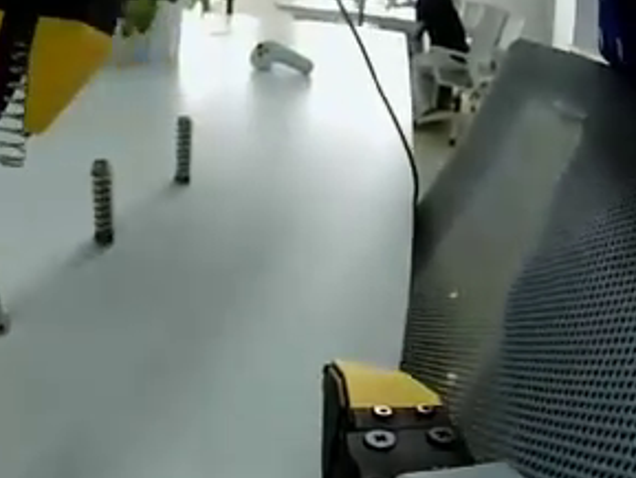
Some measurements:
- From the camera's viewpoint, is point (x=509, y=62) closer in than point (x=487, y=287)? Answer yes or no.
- No.
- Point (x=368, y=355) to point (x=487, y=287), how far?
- 92 millimeters or so.
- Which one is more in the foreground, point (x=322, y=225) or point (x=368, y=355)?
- Point (x=368, y=355) is the nearer one.
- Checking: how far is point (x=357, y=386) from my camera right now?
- That's 108 millimeters.
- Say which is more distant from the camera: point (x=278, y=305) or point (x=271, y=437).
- Point (x=278, y=305), it's more distant.
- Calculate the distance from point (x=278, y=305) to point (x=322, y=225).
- roughly 103 millimeters
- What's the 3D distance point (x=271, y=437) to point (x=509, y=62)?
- approx 328 millimeters
